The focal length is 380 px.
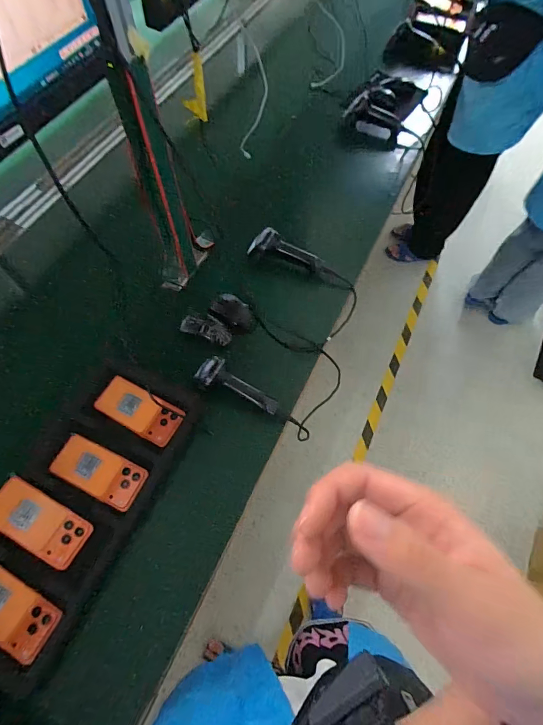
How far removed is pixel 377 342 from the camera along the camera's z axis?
1.669m

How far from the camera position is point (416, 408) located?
153.4 cm

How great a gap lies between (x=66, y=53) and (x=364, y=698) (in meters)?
0.683

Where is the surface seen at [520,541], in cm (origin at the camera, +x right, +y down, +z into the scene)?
(87.4, 62.7, 133.2)

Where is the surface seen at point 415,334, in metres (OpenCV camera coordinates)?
(0.642, -0.124, 1.694)

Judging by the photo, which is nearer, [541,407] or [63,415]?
[63,415]

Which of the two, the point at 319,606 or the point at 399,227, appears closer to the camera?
the point at 319,606

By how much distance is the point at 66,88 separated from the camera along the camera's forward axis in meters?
0.433

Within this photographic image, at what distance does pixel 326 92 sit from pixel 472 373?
3.809 ft

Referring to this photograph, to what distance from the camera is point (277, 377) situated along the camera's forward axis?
0.757 metres

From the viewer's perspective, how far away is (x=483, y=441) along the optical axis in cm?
144.9

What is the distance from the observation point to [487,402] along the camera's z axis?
58.75 inches

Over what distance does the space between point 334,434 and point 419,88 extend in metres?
1.199

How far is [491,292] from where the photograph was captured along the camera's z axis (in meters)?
1.672

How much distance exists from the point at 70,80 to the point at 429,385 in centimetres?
149.9

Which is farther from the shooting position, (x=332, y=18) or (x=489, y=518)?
(x=489, y=518)

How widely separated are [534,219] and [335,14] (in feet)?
3.219

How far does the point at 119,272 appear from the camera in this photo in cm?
131.9

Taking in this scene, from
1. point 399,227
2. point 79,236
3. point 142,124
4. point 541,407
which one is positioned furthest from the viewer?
point 399,227

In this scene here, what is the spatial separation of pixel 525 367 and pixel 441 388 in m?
0.354

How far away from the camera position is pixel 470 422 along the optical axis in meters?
1.484

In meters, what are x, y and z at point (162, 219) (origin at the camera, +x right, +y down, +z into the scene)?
(-0.212, -0.276, 0.730)

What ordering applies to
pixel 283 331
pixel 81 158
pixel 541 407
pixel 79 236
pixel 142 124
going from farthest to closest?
pixel 541 407
pixel 79 236
pixel 81 158
pixel 283 331
pixel 142 124
